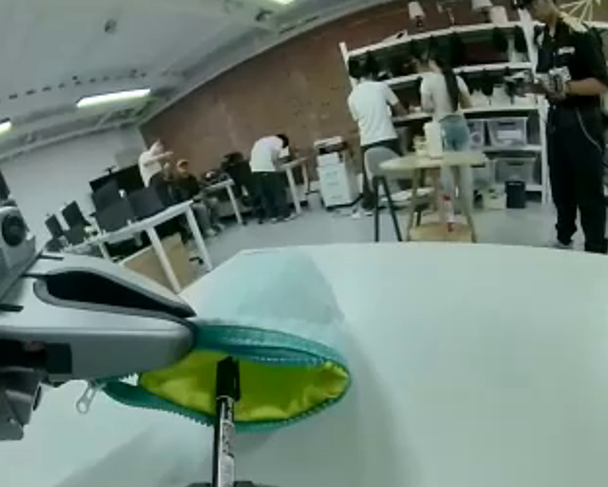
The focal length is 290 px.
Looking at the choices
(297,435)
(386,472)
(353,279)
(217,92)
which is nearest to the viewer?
(386,472)

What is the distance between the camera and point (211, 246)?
4.143 meters

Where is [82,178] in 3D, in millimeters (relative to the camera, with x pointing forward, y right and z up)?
(4689, -3933, 1493)

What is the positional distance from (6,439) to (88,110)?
570.6 centimetres

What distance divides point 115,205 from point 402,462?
305.3 cm

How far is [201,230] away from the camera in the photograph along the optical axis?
4793 millimetres

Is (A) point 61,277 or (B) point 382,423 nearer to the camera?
(A) point 61,277

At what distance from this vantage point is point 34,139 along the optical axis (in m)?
3.789

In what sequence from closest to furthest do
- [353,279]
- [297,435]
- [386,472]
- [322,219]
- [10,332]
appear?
[10,332] → [386,472] → [297,435] → [353,279] → [322,219]

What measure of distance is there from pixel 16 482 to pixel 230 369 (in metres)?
0.246

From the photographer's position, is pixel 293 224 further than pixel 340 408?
Yes

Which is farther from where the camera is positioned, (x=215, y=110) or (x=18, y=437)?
(x=215, y=110)

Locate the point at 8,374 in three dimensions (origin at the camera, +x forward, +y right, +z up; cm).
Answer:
(9.8, -15.9, -6.1)

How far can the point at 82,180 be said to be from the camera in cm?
468.4

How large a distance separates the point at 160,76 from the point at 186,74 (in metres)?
0.488

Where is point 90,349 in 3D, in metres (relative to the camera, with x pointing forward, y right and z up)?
(0.104, -0.096, -0.043)

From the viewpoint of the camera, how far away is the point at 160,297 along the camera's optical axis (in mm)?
157

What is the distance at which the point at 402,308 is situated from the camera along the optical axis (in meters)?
0.291

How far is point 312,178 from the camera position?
4.892 meters

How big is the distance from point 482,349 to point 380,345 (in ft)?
0.263

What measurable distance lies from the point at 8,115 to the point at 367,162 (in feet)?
13.807

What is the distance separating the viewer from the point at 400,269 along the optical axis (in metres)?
0.377

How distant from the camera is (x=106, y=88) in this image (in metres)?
3.847
